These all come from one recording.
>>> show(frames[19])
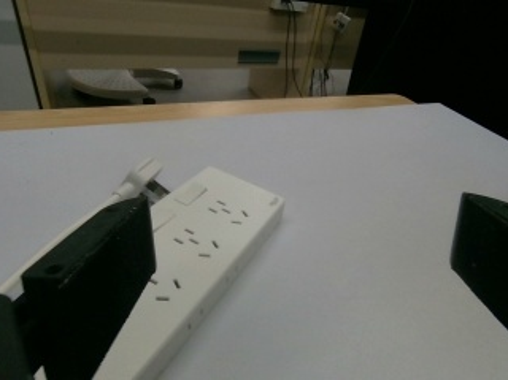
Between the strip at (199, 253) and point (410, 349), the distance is 0.161 m.
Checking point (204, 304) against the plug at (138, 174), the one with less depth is point (204, 304).
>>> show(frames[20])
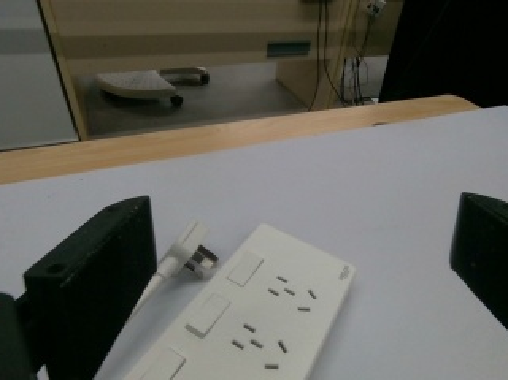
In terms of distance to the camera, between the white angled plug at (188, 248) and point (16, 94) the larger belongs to point (16, 94).
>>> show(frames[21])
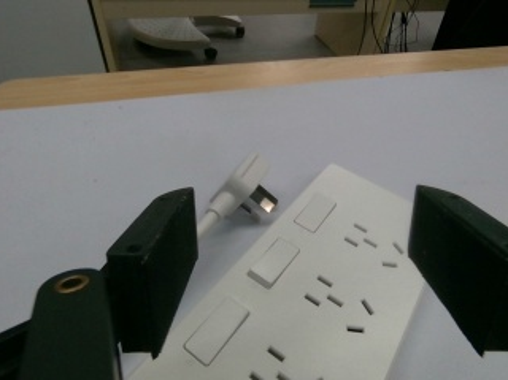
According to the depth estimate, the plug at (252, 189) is 0.207 m from the camera.
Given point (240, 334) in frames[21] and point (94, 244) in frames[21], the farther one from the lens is point (94, 244) in frames[21].
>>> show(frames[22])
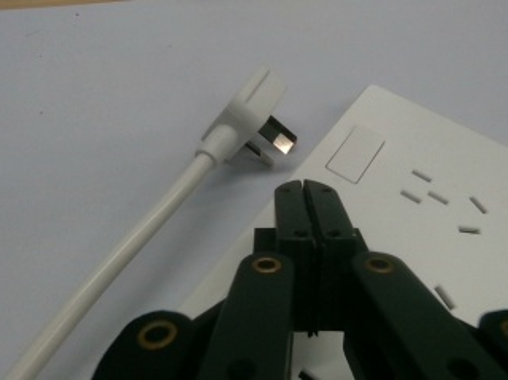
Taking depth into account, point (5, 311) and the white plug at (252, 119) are 0.112 m apart.
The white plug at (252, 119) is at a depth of 0.139 m.
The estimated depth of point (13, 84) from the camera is 0.186 m.
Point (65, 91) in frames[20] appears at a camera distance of 1.247 m.
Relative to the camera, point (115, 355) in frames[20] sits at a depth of 0.220 m.
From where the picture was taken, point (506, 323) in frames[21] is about 0.069 m away.
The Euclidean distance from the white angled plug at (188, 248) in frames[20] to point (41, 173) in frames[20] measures 0.239 m.
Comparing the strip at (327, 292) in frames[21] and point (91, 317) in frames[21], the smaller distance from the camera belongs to point (91, 317) in frames[21].
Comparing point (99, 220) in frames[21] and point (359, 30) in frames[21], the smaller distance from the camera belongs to point (99, 220) in frames[21].
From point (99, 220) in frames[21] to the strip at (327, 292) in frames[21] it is 0.146 m.
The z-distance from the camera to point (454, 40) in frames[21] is 1.316 m.
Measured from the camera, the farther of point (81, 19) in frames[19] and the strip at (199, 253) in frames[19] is point (81, 19) in frames[19].
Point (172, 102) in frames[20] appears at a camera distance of 1.797 m.
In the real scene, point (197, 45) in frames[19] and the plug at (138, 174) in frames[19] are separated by 1.346 m, point to point.
